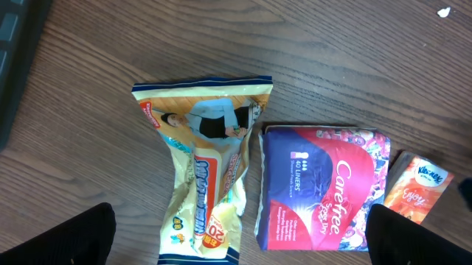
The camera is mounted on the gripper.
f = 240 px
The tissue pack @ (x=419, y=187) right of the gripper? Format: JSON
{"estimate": true}

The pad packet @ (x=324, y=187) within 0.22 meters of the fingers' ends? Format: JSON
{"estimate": true}

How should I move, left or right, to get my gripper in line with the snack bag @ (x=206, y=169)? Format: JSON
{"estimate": "left"}

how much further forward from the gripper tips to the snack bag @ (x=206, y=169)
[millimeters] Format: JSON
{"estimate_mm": 104}

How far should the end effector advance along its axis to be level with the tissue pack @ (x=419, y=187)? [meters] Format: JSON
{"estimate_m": 0.137}

